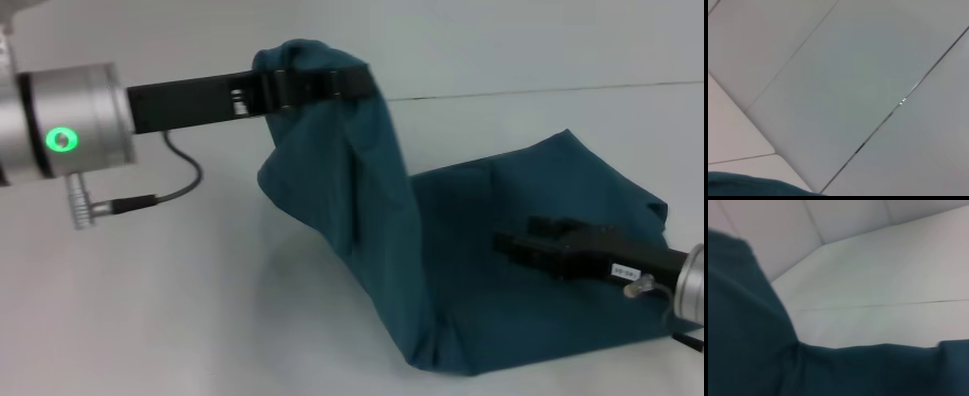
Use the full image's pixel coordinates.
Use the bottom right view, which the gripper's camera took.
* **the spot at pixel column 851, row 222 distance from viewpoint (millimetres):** 1078
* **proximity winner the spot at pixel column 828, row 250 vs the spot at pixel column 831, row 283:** spot at pixel column 831, row 283
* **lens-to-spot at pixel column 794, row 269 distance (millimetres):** 1031
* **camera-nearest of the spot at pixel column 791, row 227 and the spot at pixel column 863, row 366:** spot at pixel column 863, row 366
